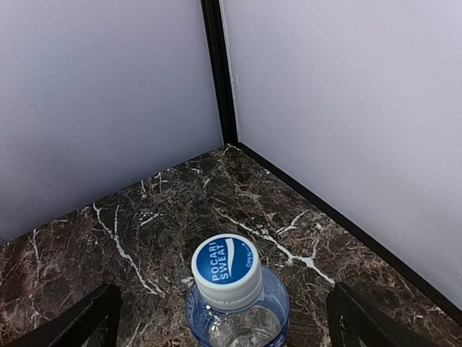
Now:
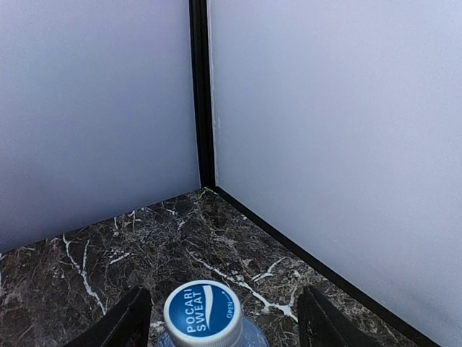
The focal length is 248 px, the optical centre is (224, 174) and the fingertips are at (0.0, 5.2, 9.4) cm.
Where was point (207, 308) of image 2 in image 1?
[229, 259]
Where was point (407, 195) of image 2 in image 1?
[426, 151]
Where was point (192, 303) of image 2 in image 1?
[216, 255]
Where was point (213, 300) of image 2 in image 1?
[234, 251]
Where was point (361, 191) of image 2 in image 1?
[380, 145]
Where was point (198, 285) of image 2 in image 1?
[221, 239]
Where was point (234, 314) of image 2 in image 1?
[253, 263]
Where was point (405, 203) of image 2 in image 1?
[424, 159]
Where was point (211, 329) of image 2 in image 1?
[233, 277]
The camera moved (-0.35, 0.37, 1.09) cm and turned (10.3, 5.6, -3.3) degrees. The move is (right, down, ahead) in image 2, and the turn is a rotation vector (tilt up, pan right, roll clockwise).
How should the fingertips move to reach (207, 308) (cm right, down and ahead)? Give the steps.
Match in image 1: (229, 259)
Lens distortion: too large to triangulate
Depth by eye ≈ 8.2 cm
Right of the camera ≈ -0.6 cm
Down from the camera ≈ 5.0 cm
Offset = (right, down, depth) - fingertips = (-0.6, 5.0, 8.2) - (0.0, 5.2, 9.4) = (-0.6, -0.2, -1.2) cm
Would closing now pinch that exact spot? yes
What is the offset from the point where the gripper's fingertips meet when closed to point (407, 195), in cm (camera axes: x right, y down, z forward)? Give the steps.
Match in image 1: (426, 151)
Lens distortion: too large to triangulate
Depth by eye ≈ 23.0 cm
Right of the camera ≈ 21.0 cm
Down from the camera ≈ 2.4 cm
Offset = (right, down, depth) - fingertips = (21.0, 2.4, 23.0) - (0.0, 5.2, 9.4) = (21.0, -2.8, 13.6) cm
Would closing now pinch that exact spot? no
